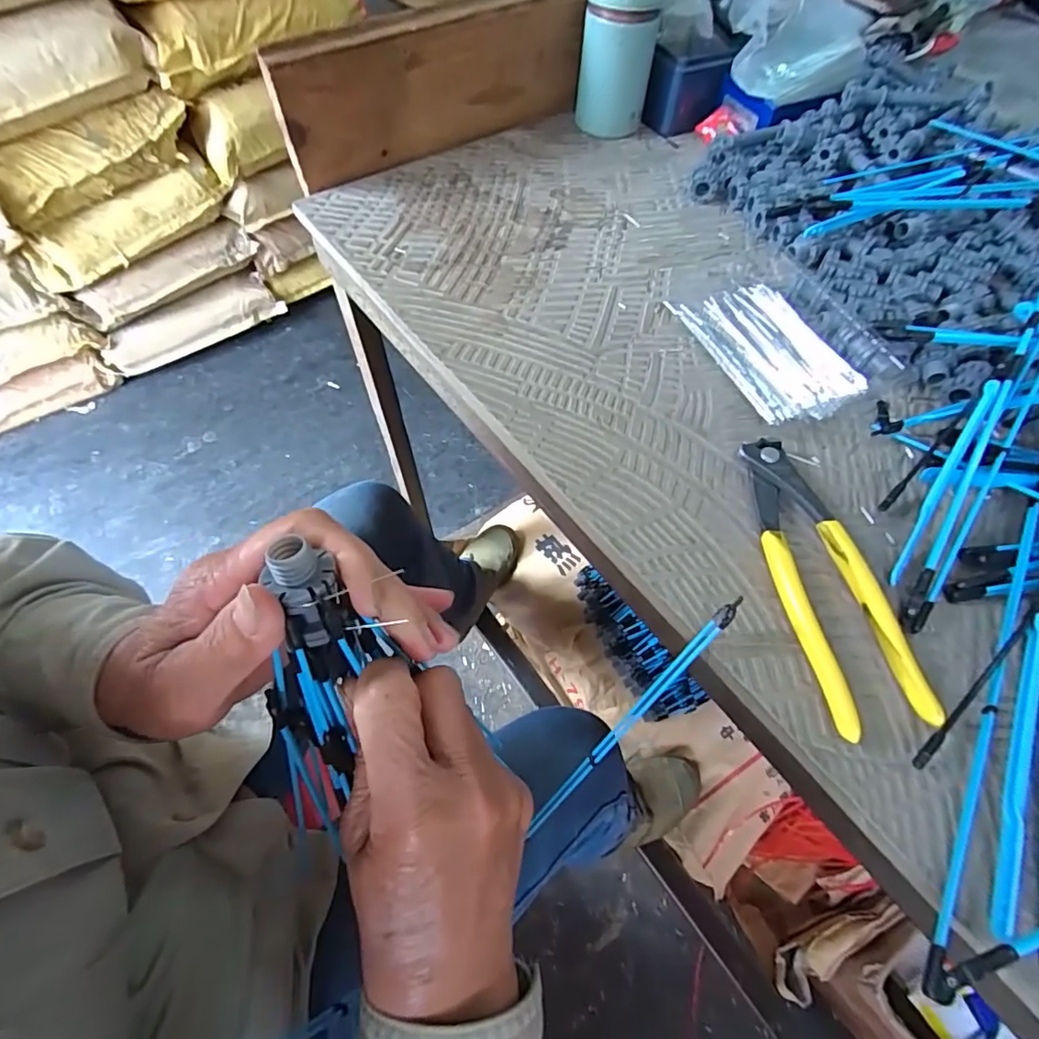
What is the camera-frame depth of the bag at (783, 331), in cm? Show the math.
Opposite edges: (664, 302), (903, 370)
Physical span across the view ≈ 17.5 cm
Span in pixels = √((903 − 664)² + (370 − 302)²) = 248 px
Focal length ≈ 550 px
Depth = focal length × physical span / span in pixels = 550 × 17.5 / 248 = 38.8 cm
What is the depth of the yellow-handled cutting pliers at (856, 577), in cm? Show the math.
Opposite edges: (778, 441), (920, 718)
Physical span across the view ≈ 16.5 cm
Span in pixels = √((920 − 778)² + (718 − 441)²) = 311 px
Depth = focal length × physical span / span in pixels = 550 × 16.5 / 311 = 29.2 cm
